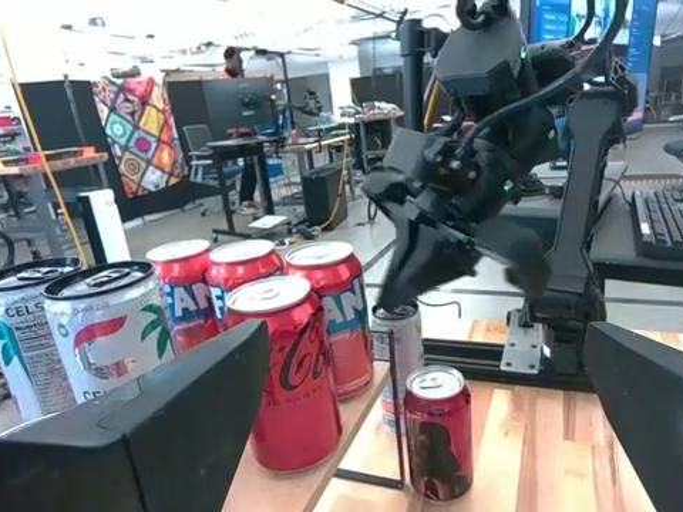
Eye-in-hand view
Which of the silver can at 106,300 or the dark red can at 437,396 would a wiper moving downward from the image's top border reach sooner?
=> the silver can
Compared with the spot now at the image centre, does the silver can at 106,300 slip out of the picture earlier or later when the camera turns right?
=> earlier
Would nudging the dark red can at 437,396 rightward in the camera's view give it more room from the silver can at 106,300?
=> yes
